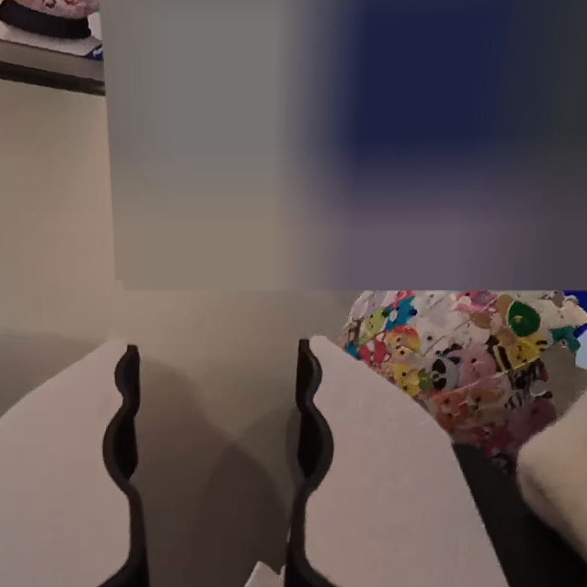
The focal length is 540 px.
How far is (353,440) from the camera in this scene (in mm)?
92

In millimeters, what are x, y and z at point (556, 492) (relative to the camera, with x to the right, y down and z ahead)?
(36, 28, 76)

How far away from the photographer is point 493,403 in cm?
21.2

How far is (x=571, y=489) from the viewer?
0.075 meters

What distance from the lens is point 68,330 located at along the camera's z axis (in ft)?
0.774

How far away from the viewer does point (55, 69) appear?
42.0 cm

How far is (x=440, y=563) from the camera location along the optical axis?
0.070 metres

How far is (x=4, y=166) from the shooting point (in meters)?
0.298

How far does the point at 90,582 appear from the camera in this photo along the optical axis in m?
0.061

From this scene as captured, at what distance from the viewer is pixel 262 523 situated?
220 mm
